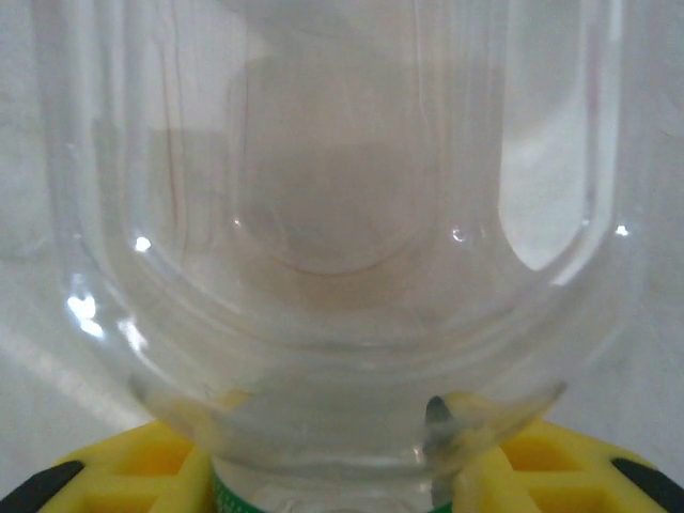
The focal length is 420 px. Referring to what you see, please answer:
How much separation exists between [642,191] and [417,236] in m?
0.060

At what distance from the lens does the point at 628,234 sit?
108 mm

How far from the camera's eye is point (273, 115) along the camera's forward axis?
0.100 metres

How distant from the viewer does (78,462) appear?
0.063m

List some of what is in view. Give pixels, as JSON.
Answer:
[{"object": "small clear bottle", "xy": [342, 215]}]

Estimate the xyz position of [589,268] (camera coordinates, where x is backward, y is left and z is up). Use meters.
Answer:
(-0.108, -0.066, -0.003)

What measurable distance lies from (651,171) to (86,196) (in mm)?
141

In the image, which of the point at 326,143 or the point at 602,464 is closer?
the point at 602,464

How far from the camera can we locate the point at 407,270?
0.104 metres

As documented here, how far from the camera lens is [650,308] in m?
0.111

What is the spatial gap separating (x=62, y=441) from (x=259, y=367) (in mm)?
53

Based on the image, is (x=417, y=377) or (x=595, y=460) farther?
(x=417, y=377)

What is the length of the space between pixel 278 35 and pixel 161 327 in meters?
0.075

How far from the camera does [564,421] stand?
113 millimetres

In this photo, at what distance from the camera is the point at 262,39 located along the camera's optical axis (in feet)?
0.320

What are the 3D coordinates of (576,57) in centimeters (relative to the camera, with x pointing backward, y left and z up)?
(-10.2, -5.9, 4.9)

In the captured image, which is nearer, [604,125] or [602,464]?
[602,464]

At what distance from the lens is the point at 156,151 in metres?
0.099
